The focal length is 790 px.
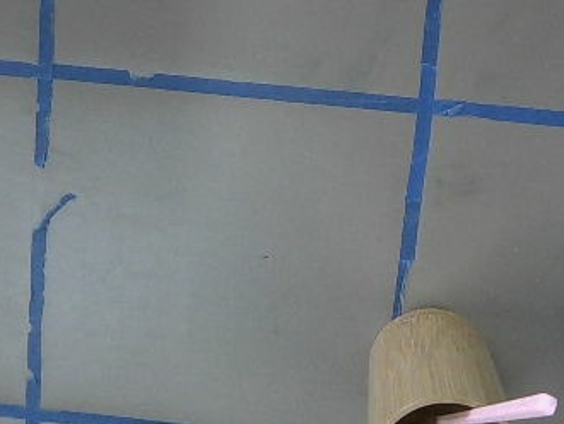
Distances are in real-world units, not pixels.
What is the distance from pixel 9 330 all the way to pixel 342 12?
0.31m

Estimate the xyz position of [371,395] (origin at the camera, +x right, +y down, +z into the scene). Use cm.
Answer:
(5.3, 10.8, 47.4)

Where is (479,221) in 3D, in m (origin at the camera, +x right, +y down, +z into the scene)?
(0.127, 0.006, 0.507)

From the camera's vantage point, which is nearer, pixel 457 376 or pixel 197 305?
pixel 457 376

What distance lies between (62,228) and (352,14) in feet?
0.78

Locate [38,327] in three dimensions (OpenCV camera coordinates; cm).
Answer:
(-16.4, 7.7, 56.2)

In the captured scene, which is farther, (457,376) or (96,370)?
(96,370)

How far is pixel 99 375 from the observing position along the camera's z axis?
1.854ft

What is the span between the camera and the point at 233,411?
55.9 centimetres

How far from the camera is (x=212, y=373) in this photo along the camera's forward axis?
1.820 ft

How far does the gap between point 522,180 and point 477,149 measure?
3.5 centimetres

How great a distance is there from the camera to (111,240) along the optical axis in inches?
21.32

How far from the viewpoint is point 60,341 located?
56.3cm

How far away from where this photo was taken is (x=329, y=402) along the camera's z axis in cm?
54.9

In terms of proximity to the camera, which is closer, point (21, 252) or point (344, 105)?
point (344, 105)

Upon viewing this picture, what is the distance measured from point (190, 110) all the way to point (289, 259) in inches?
4.59

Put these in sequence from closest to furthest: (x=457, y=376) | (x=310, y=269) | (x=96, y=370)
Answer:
(x=457, y=376) → (x=310, y=269) → (x=96, y=370)

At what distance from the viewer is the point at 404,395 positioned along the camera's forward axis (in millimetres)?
418

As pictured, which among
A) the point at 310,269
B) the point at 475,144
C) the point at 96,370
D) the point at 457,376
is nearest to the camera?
the point at 457,376

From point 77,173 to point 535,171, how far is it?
0.975 ft

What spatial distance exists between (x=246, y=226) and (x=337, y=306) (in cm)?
8.0

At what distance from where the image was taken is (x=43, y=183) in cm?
53.8

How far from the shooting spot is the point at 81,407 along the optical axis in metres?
0.57
